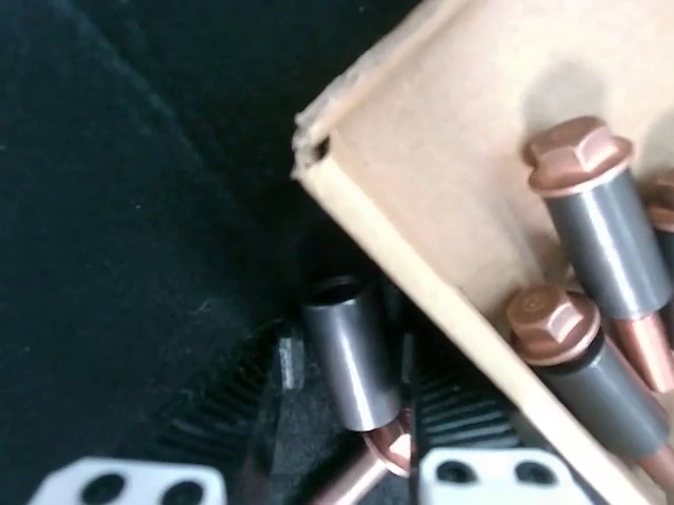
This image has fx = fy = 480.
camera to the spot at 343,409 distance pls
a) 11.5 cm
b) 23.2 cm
a) 11.5 cm
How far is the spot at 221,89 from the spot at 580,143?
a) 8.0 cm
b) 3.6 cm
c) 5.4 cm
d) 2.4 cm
a) 8.0 cm
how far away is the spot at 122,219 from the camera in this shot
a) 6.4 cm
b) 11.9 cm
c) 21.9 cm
b) 11.9 cm
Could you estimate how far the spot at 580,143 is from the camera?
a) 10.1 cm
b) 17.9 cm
a) 10.1 cm
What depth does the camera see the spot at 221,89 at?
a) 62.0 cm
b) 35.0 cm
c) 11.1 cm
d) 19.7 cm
c) 11.1 cm
